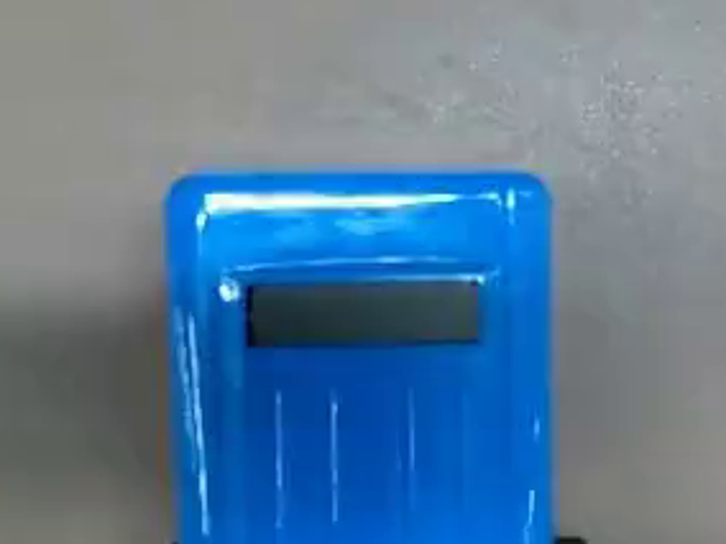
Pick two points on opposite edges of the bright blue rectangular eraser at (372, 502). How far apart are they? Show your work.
Actual span ≈ 4.7 cm
Opposite edges: (176, 506), (550, 500)
Apparent span = √((550 - 176)² + (506 - 500)²) = 374 px
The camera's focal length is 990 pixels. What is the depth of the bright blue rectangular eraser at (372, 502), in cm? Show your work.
Distance from the camera = focal length · actual span / apparent span = 990 · 4.7 / 374 = 12.4 cm
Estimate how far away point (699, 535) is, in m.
0.16
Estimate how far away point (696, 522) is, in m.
0.16
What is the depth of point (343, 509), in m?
0.12
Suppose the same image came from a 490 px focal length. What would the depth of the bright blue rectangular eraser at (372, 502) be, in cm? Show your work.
Distance from the camera = focal length · actual span / apparent span = 490 · 4.7 / 374 = 6.2 cm
